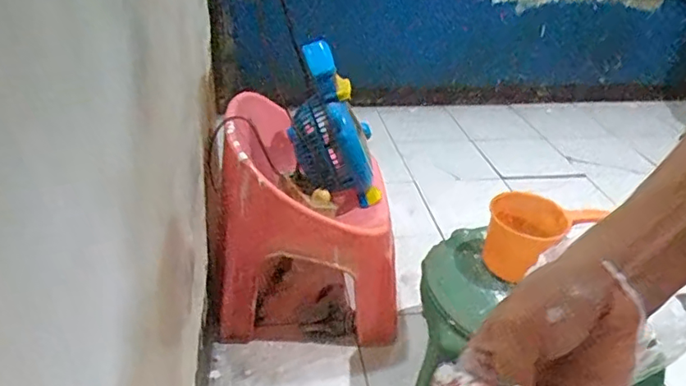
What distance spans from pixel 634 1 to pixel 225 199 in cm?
190.9

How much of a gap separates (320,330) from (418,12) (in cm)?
134.4

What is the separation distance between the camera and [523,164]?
6.200 feet

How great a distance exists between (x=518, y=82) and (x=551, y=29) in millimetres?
231

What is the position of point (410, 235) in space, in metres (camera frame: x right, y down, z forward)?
(0.182, 0.114, 1.492)

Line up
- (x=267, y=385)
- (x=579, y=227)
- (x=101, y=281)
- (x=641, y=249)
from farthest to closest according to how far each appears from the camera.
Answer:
(x=267, y=385)
(x=579, y=227)
(x=101, y=281)
(x=641, y=249)

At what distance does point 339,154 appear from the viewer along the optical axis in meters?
1.111

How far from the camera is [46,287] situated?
740 mm

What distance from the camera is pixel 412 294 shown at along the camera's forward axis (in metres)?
1.367

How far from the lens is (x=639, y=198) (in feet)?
1.130

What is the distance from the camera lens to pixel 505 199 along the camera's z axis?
3.298ft

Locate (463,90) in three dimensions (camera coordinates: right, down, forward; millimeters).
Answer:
(475, -404, 2190)

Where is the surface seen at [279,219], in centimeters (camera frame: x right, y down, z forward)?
(-12.8, 5.4, 111.6)

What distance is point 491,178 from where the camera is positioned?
1.796 m

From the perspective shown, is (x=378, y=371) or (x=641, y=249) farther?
(x=378, y=371)

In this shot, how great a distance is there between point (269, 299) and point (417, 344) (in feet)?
1.081

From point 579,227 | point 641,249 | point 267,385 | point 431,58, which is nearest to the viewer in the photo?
point 641,249

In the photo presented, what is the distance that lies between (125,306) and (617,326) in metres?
0.737

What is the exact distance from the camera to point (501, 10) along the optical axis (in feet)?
6.935

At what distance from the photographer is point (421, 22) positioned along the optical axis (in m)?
2.081

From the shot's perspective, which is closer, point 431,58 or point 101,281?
point 101,281

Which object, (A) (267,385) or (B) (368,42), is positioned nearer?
(A) (267,385)

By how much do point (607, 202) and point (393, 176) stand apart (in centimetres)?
71.5
